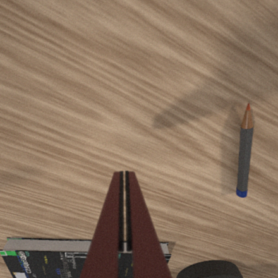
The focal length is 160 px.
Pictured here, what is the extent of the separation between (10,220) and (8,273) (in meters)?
0.12

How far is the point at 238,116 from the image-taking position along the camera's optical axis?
4.85 inches

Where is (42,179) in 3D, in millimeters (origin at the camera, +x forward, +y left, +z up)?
(133, 85, -35)

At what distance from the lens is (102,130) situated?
0.387ft

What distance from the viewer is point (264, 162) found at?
14.6cm

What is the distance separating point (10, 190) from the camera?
13.6 cm

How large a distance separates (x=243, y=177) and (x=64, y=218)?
17.2 centimetres

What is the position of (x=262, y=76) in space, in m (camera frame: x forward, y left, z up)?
(0.111, -0.078, 0.040)

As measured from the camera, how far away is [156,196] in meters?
0.15

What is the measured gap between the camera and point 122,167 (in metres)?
0.14

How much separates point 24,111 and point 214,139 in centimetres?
14.1

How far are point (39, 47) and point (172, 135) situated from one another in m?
0.10

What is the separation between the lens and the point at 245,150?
0.13 metres

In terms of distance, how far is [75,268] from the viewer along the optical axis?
18.0cm

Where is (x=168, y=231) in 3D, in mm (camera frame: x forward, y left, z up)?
(183, -33, -105)

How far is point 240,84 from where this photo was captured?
0.369ft
